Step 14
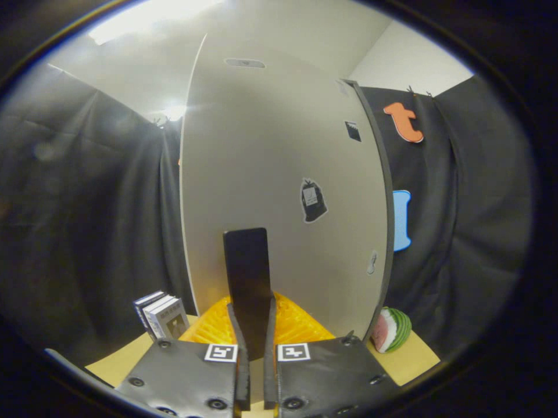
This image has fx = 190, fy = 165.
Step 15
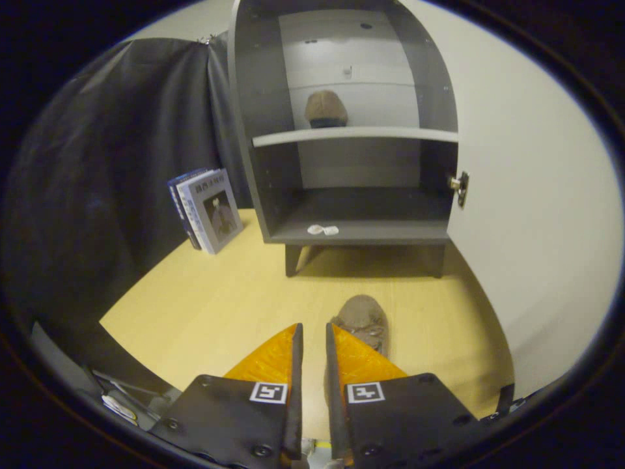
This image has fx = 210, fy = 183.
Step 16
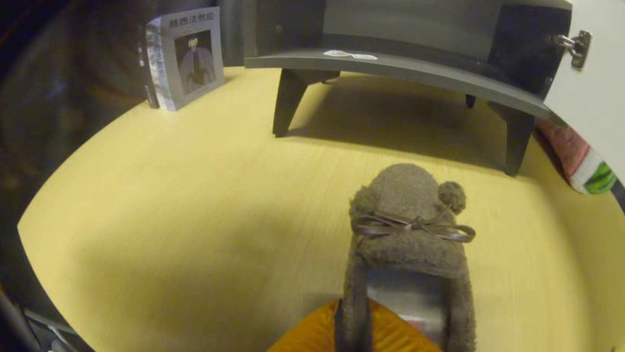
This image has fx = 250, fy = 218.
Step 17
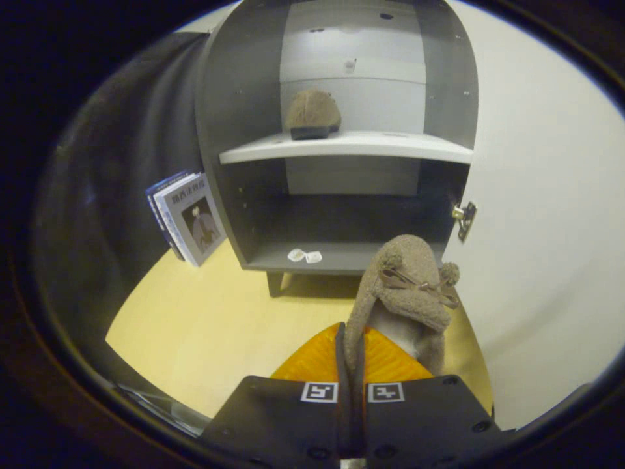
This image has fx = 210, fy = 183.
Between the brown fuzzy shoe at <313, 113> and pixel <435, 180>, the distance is 307 mm.
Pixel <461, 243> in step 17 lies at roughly 233 mm from the camera.
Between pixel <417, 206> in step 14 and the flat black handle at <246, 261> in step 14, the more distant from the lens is pixel <417, 206> in step 14.
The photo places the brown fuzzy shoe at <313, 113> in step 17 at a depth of 228 mm.
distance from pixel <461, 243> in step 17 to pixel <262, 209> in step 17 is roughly 355 mm
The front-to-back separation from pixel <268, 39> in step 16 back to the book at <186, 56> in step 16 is 168 mm.
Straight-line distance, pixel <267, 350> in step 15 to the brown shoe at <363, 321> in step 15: 205 mm.
